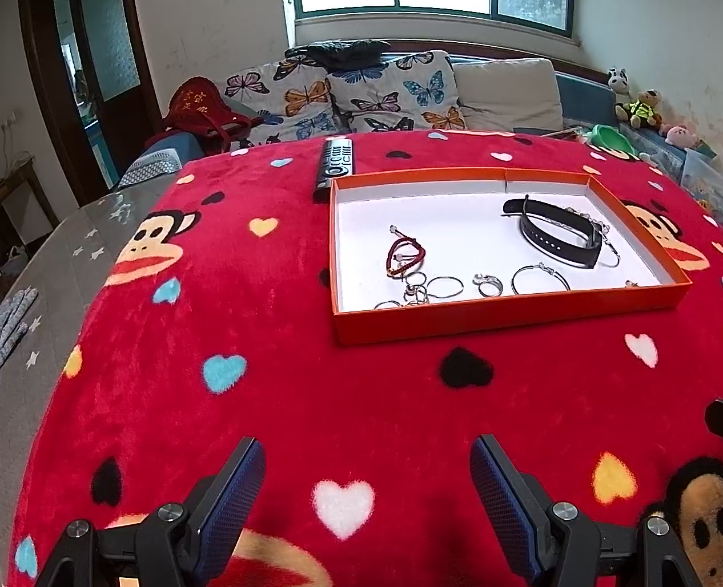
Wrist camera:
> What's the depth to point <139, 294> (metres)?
0.275 m.
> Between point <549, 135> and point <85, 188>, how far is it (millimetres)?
2839 mm.
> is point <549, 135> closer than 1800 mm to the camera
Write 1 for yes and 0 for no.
1
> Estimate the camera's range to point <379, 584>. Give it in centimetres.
11.6 cm.
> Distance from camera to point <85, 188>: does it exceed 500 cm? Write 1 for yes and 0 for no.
0
